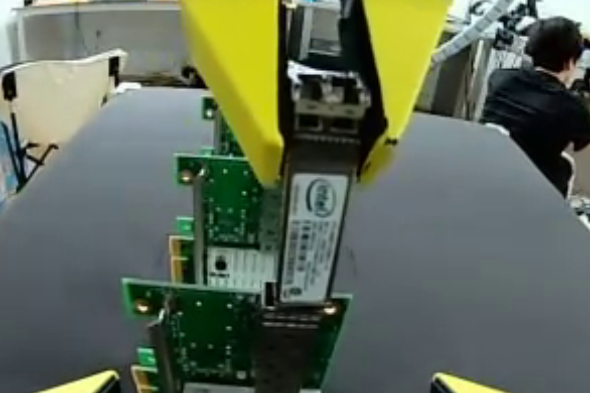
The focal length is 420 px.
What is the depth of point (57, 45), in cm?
270.1
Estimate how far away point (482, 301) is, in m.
0.333
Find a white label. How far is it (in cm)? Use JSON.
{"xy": [319, 196], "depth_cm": 8.4}
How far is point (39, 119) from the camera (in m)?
1.284
